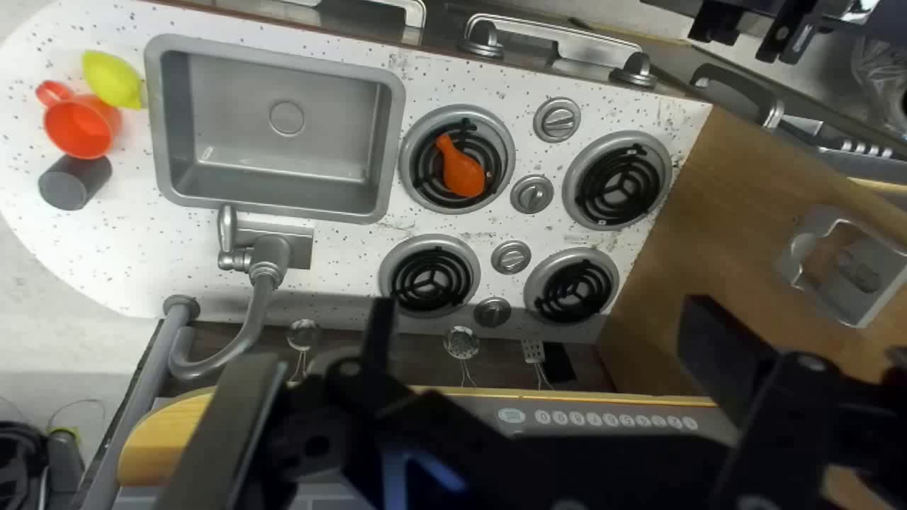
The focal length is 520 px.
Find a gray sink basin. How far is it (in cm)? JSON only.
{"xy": [275, 122], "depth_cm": 60.7}
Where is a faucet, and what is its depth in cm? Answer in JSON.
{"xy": [272, 252], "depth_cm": 57.2}
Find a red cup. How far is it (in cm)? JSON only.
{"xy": [83, 121], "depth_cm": 49.5}
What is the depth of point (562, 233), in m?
0.66
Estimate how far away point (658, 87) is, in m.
0.60
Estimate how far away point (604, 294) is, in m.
0.72
